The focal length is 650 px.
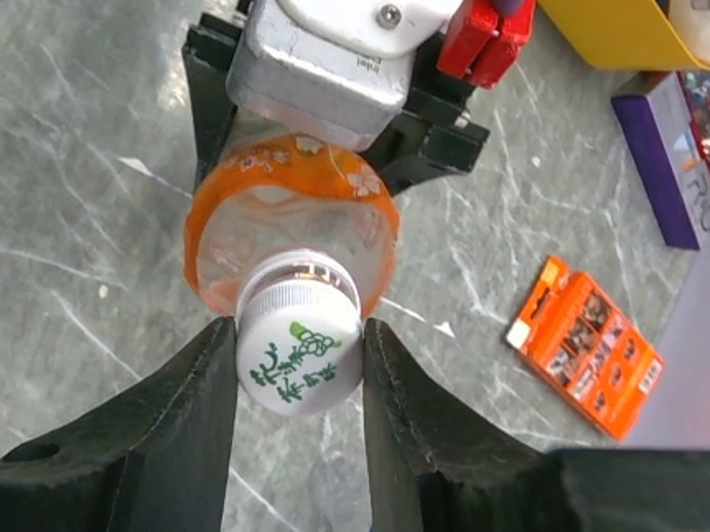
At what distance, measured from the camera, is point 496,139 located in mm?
580

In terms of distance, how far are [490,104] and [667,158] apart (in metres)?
0.204

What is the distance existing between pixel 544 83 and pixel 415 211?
0.593ft

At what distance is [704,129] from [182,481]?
71.7 centimetres

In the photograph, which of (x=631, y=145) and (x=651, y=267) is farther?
(x=651, y=267)

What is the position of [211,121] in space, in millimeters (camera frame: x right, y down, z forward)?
(-54, -55, 242)

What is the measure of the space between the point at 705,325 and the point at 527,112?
332 mm

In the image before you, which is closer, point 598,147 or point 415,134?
point 415,134

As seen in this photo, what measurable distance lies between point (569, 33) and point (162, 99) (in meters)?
0.364

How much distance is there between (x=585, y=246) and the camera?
25.92 inches

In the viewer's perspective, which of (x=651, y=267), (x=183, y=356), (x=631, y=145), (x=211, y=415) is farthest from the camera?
(x=651, y=267)

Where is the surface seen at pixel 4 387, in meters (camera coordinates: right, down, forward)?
(-0.226, 0.078, 0.405)

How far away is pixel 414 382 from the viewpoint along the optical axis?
10.3 centimetres

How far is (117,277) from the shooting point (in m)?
0.432

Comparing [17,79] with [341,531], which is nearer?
[17,79]

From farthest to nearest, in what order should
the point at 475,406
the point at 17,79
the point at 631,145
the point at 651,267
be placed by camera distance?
the point at 651,267 → the point at 631,145 → the point at 475,406 → the point at 17,79

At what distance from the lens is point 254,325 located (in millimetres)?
140

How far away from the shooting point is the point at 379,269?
0.190 metres

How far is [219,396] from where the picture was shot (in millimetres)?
96

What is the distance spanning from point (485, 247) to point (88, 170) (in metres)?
0.345

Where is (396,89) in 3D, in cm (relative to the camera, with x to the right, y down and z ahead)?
(1.0, -4.2, 15.5)

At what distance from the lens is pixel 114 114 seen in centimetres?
41.5

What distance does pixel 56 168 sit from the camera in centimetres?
40.2
